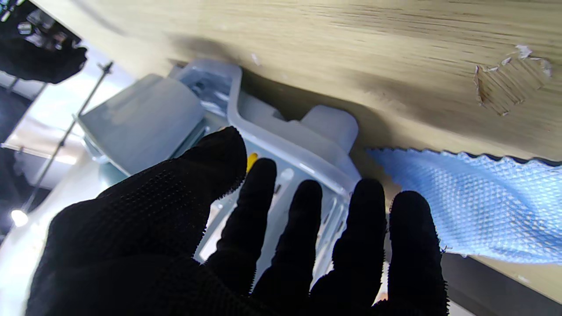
[request] How far into the scene is pixel [423, 108], counting from the camera? A rough figure will do.
[reply] About 152 mm.
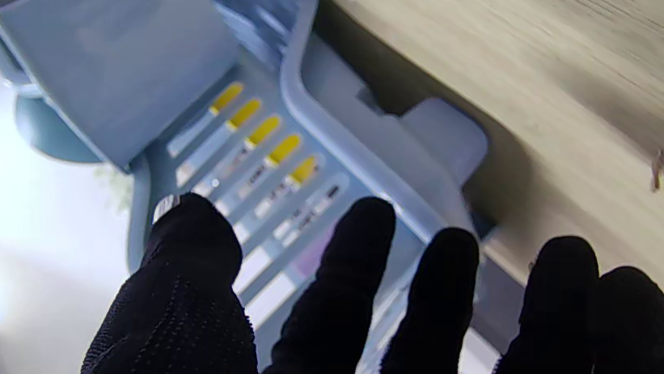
[request] How far into the scene is pixel [194, 318], counting from the camera? A rough figure will do.
[reply] About 79 mm.
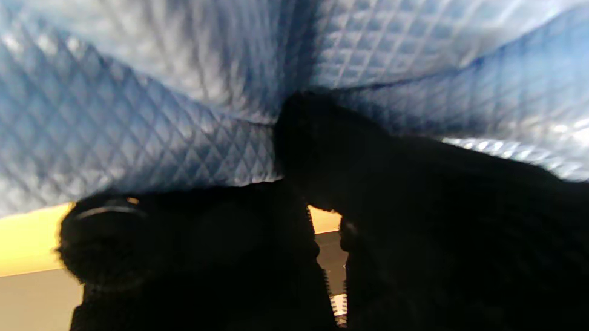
[request] How far into the scene is pixel [29, 316], counting from the camera? A rough figure will do.
[reply] About 461 mm.
